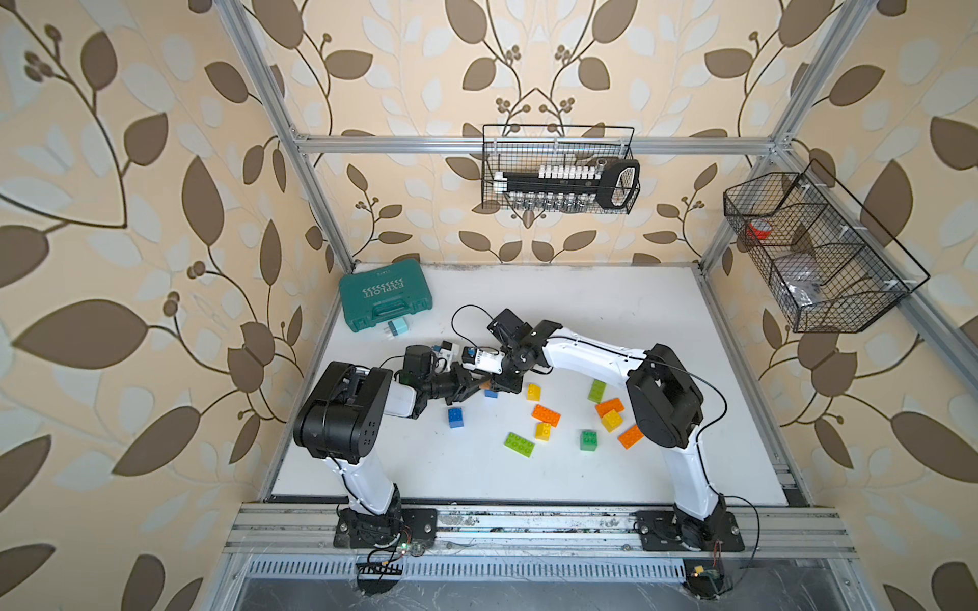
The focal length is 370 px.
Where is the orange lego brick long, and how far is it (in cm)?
(541, 412), 90.7 cm
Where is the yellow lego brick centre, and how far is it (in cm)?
(542, 433), 86.2 cm
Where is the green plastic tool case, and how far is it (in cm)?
(375, 297), 108.7 cm
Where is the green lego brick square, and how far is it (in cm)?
(589, 438), 84.0 cm
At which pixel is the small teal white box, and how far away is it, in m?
(399, 326), 1.054 m
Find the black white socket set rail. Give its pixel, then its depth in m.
(614, 184), 0.848 m
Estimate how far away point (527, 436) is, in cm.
87.6
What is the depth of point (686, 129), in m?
0.917
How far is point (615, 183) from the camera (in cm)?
84.9
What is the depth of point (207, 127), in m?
0.689
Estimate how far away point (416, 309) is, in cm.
108.8
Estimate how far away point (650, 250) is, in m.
1.220
